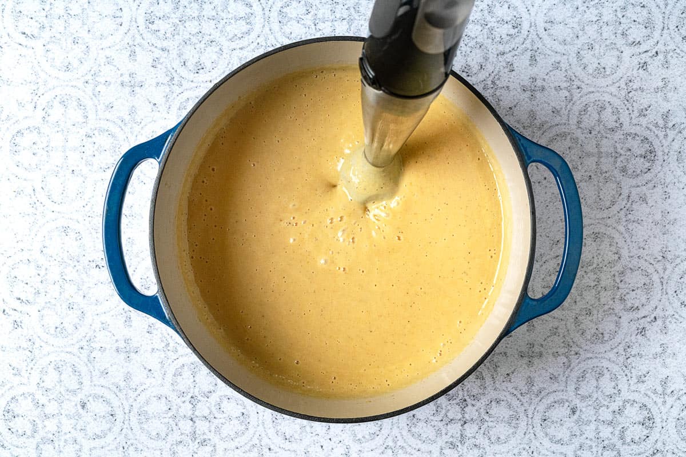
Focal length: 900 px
> The white enamel interior less wide than 16 inches?
(a) No
(b) Yes
(b) Yes
> need width of the pot rim
(a) 34.5 inches
(b) 19.2 inches
(c) 61.8 inches
(d) 10.7 inches
(d) 10.7 inches
> What does the creamy soup at (x=337, y=247) measure across?
(a) 9.8 inches
(b) 4.4 inches
(a) 9.8 inches
